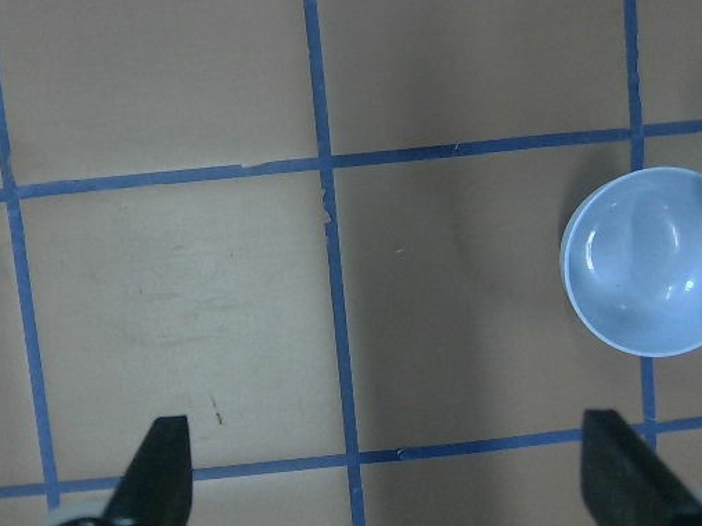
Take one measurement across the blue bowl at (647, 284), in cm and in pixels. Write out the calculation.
Physical size ≈ 13.5 cm
Opposite edges: (631, 173), (662, 356)
Apparent size = sqrt((662 - 631)^2 + (356 - 173)^2) = 186 px
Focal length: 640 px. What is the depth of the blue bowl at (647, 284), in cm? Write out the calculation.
Depth = focal length * physical size / apparent size = 640 * 13.5 / 186 = 46.5 cm
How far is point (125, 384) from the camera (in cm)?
50.7
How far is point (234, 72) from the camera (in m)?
0.49
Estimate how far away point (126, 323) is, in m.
0.50
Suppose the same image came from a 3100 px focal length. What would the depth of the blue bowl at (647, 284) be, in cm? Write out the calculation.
Depth = focal length * physical size / apparent size = 3100 * 13.5 / 186 = 225.0 cm
